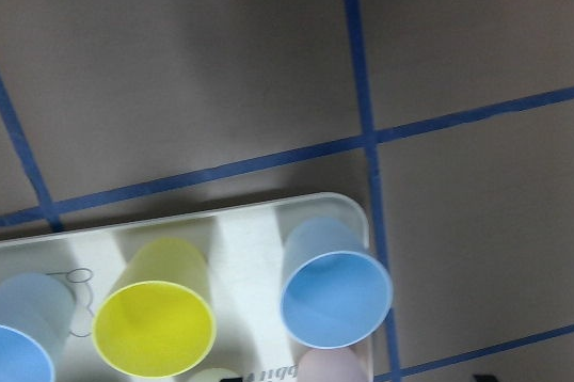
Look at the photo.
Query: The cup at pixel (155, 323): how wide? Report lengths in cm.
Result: 7.2 cm
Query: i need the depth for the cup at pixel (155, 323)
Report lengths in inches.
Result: 13.4 in
